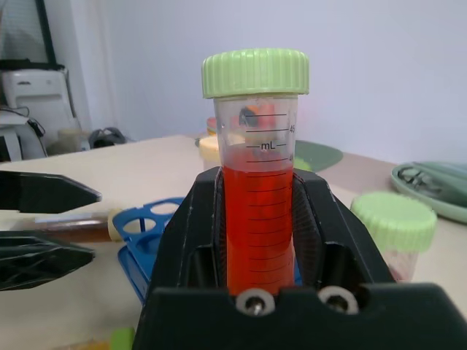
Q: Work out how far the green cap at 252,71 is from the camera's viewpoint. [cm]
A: 7.4cm.
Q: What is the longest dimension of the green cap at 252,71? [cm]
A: 3.0cm.
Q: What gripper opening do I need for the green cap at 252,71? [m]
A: 0.011m.
